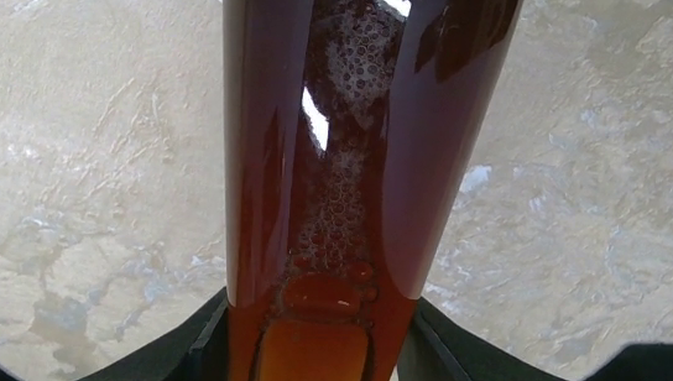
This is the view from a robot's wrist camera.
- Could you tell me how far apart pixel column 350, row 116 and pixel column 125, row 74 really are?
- 15.2 centimetres
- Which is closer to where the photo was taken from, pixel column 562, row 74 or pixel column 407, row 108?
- pixel column 407, row 108
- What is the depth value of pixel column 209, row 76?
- 21.2 centimetres
